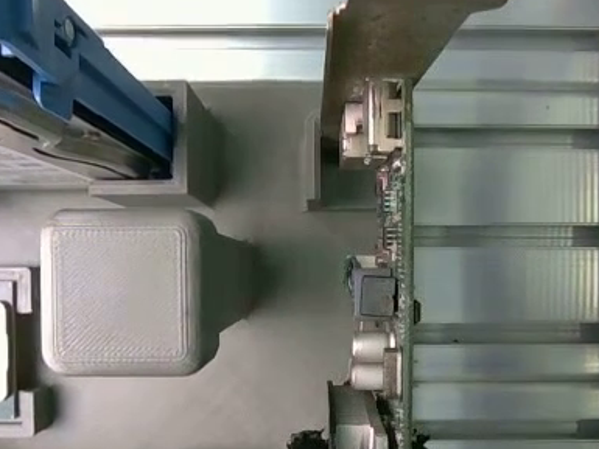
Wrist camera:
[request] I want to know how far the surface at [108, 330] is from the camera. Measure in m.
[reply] 0.103 m.
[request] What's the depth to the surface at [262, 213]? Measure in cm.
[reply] 24.6 cm.
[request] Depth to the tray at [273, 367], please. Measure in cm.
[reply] 24.1 cm.
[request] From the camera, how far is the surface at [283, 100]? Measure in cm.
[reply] 24.9 cm.
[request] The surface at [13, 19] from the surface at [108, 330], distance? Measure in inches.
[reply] 2.0 in.
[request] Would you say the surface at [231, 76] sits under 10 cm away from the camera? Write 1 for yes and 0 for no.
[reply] 0
